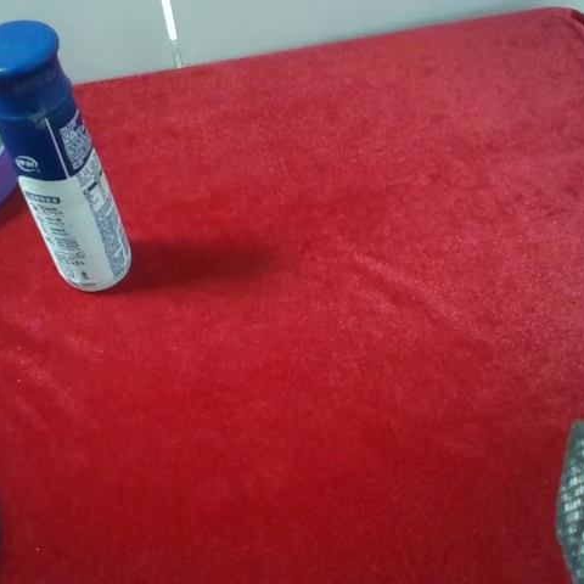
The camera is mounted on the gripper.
How long is it, the blue-capped bottle?
=> about 17.3 cm
please estimate depth for the blue-capped bottle
=> about 37.0 cm
the blue-capped bottle, width
=> about 4.5 cm
